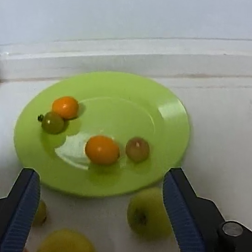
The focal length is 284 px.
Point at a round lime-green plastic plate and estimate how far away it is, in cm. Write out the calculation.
Position in the image: (171, 110)
Edge pixels: (12, 134), (190, 134)
Apparent size = 190 - 12 = 178 px
Actual size ≈ 21.6 cm
Distance = focal length * actual size / apparent size = 284 * 21.6 / 178 = 34.5 cm
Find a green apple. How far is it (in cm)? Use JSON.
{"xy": [147, 214], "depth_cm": 22.4}
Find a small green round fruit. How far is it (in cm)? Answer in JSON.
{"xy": [53, 123], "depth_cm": 34.6}
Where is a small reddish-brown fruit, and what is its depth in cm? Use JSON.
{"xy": [137, 149], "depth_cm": 29.9}
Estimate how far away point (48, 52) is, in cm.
45.3
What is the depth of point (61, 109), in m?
0.36
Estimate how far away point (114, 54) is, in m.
0.43
